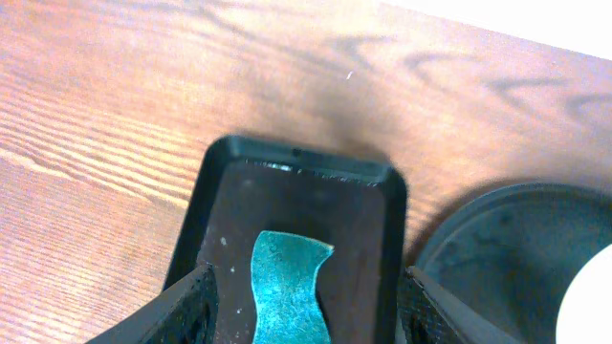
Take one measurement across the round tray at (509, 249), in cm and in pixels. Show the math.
Physical size ≈ 12.9 cm
Edge pixels: (460, 209), (574, 274)
Apparent size = √((574 - 460)² + (274 - 209)²) = 131 px
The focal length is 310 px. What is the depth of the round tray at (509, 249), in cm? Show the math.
Distance = focal length × physical size / apparent size = 310 × 12.9 / 131 = 30.5 cm
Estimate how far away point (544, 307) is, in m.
0.29
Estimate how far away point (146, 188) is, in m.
0.31
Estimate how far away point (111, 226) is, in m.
0.29
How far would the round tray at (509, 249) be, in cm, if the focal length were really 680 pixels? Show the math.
Distance = focal length × physical size / apparent size = 680 × 12.9 / 131 = 67.0 cm
